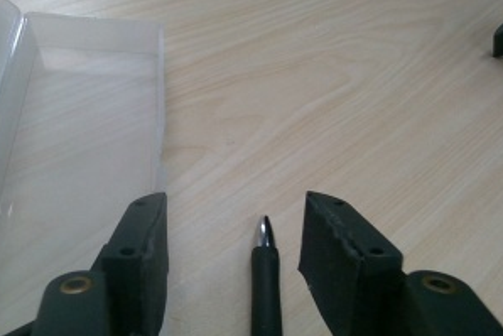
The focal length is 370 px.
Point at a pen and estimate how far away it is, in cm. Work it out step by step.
Location: (267, 325)
Edges: (252, 308), (279, 308)
Apparent size = 279 - 252 = 27 px
True size ≈ 1.0 cm
Distance = focal length * true size / apparent size = 370 * 1.0 / 27 = 13.7 cm
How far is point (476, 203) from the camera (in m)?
0.193
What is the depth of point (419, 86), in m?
0.237
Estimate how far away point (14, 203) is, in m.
0.154
